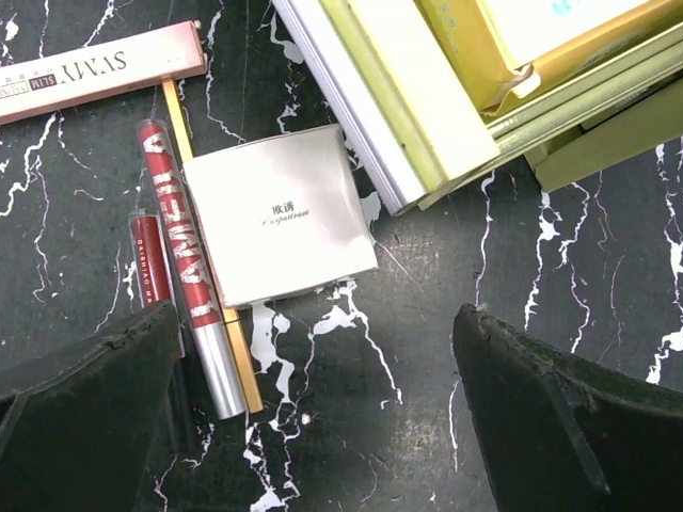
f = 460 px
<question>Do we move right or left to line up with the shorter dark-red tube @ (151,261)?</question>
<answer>Left</answer>
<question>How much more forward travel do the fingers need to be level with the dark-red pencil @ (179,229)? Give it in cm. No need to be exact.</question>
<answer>5 cm</answer>
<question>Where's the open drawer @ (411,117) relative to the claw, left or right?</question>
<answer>Right</answer>
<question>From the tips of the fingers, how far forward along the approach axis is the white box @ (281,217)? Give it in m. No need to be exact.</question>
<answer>0.03 m</answer>
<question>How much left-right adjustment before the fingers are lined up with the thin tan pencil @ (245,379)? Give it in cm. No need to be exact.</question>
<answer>Left: 3 cm</answer>
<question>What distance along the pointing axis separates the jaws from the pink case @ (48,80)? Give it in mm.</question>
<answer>102 mm</answer>
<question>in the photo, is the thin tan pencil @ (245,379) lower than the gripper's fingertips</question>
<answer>Yes</answer>
